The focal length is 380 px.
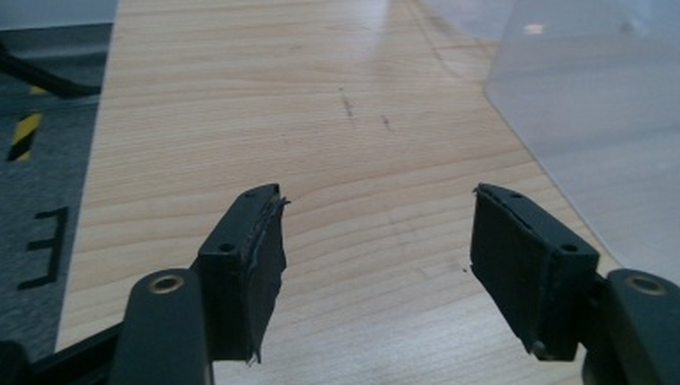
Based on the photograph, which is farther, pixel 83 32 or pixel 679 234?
pixel 83 32

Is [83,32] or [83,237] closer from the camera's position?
[83,237]

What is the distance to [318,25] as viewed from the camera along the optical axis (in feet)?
1.015

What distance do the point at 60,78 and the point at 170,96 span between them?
1.053 metres

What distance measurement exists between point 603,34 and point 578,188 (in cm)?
7.4

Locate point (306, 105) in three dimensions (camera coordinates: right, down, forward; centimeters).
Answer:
(-2.1, -5.6, 24.4)

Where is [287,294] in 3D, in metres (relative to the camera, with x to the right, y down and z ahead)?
(-0.023, 0.043, 0.163)

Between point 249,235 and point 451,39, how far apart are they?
0.287 meters

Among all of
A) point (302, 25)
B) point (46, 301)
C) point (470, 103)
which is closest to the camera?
point (470, 103)

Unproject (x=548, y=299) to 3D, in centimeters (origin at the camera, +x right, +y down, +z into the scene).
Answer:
(4.0, 2.1, 7.4)

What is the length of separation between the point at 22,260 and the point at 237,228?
96.9 cm

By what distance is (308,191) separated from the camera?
199mm

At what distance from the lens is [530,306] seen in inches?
3.07

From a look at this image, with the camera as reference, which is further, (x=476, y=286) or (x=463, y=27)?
(x=463, y=27)

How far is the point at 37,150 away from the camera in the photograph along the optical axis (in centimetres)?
97.9

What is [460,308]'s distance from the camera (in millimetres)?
164

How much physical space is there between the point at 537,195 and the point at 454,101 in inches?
3.30

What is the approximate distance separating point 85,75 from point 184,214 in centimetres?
120.5

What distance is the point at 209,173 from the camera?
20.2 cm

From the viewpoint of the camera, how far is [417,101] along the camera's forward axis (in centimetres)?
25.3

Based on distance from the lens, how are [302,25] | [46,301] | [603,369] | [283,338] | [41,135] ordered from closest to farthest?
[603,369]
[283,338]
[302,25]
[46,301]
[41,135]

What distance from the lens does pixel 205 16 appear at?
0.308 m

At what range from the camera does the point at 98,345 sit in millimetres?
62
